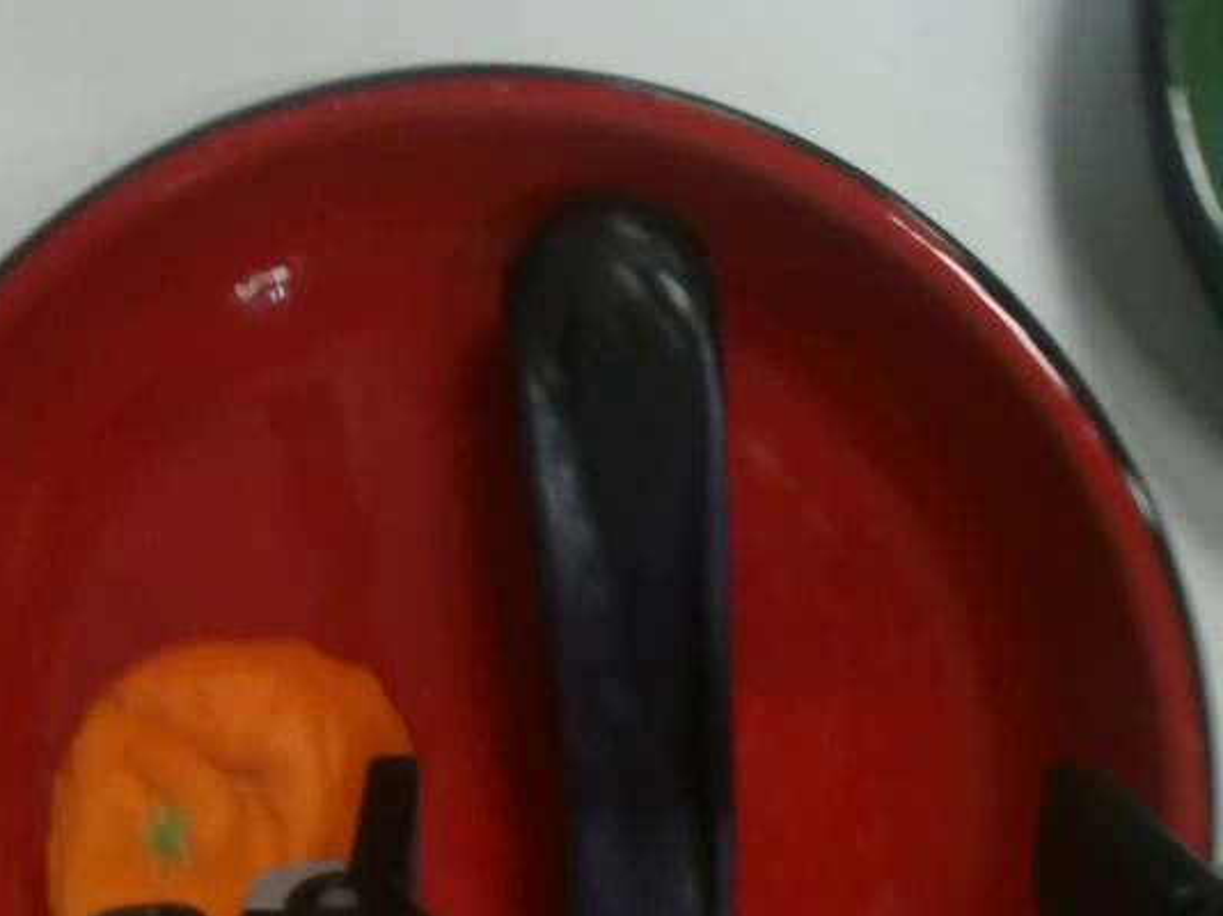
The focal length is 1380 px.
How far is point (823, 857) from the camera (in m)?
0.262
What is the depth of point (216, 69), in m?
0.298
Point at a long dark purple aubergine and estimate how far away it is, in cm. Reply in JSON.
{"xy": [621, 571], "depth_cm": 24.9}
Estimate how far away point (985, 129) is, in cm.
27.9
